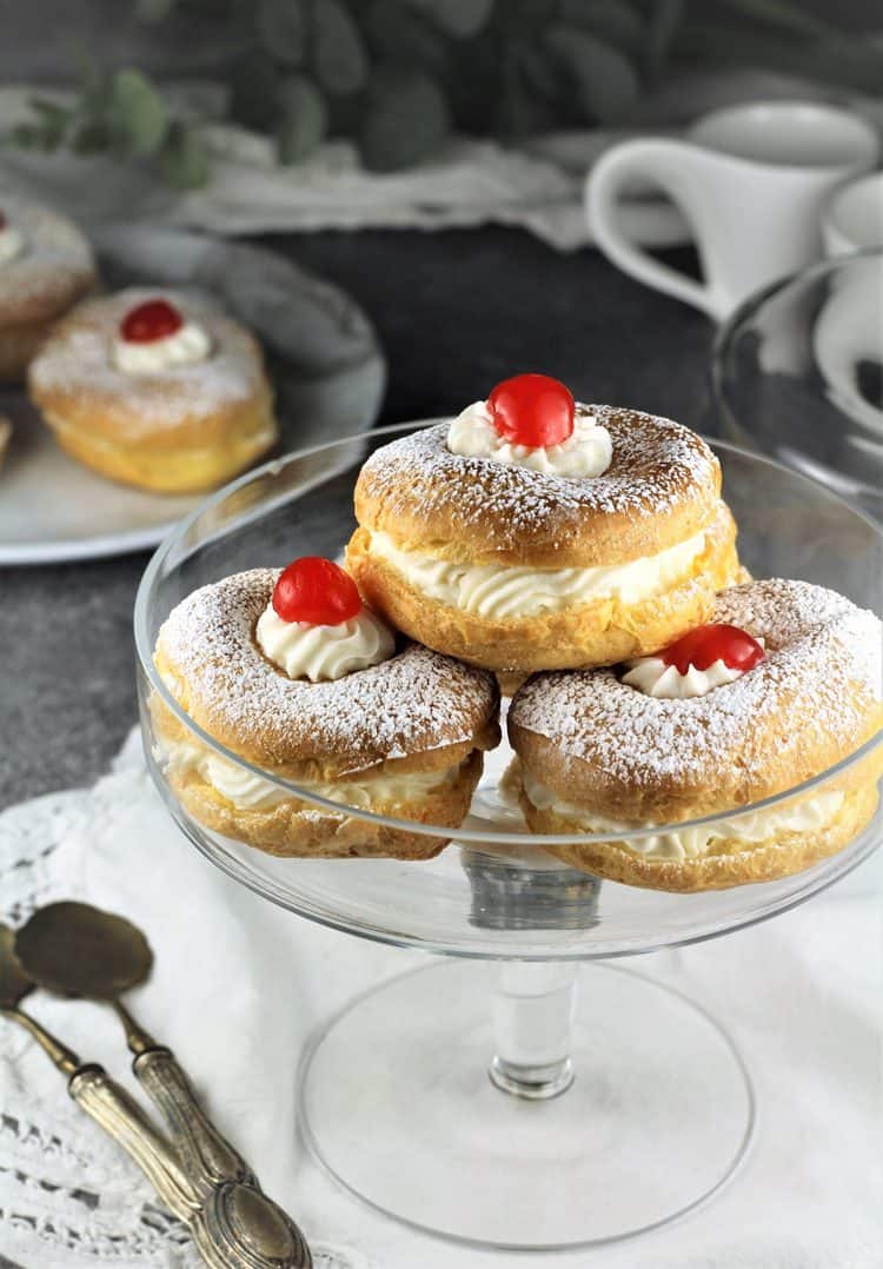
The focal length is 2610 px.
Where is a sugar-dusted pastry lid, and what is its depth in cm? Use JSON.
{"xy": [540, 502], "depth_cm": 52.2}
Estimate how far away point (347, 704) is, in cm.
52.2
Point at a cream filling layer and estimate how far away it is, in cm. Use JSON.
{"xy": [537, 583], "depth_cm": 52.4}
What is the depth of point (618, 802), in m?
0.510
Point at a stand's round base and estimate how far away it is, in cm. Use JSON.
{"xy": [522, 1148], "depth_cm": 60.9}
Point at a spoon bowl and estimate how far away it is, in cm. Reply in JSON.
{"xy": [83, 952], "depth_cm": 64.9}
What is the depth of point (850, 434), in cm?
80.6
